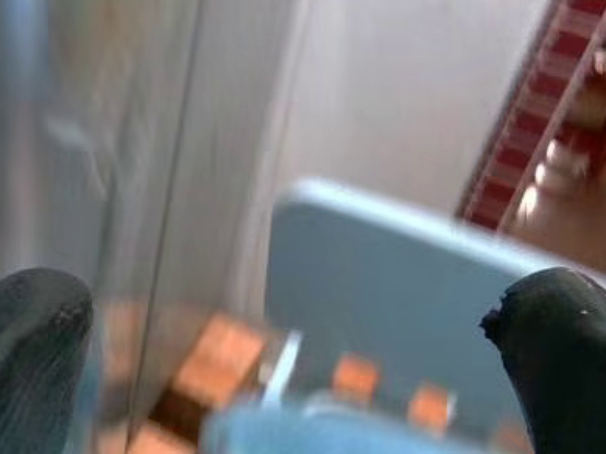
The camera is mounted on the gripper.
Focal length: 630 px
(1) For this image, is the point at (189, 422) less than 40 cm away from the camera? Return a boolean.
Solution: false
